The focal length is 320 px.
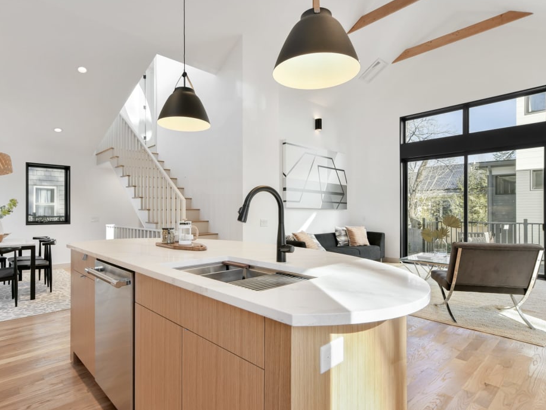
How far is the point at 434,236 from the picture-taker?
15.1ft

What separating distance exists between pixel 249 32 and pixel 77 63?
2.34 m

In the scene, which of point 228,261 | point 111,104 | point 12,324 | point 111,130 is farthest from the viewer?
point 111,130

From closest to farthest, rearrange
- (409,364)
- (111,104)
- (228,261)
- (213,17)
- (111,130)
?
(228,261)
(409,364)
(213,17)
(111,104)
(111,130)

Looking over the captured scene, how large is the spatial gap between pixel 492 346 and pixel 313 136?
4.94 meters

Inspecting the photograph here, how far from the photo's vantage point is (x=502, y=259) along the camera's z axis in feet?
10.8

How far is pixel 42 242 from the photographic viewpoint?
4361 mm

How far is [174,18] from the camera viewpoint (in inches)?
150

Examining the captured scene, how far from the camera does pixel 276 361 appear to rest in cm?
86

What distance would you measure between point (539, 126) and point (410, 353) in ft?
16.5

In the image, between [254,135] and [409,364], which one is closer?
[409,364]

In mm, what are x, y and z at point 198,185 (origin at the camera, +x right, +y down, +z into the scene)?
(-1237, -304, 5145)

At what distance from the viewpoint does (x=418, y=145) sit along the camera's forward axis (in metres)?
6.86

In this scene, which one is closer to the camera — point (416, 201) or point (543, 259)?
point (543, 259)

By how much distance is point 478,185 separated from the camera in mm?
6241

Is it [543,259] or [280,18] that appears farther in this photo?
[543,259]

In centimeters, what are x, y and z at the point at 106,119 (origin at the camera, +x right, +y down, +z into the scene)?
(-299, -153, 558)

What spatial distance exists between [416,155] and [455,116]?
3.11 ft

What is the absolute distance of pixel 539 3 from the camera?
4.63 m

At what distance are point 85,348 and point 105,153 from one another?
526 centimetres

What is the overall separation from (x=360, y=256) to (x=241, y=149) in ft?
10.7

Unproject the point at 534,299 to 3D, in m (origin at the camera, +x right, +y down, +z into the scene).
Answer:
(3.31, 1.21, 4.34)

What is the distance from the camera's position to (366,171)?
743 cm
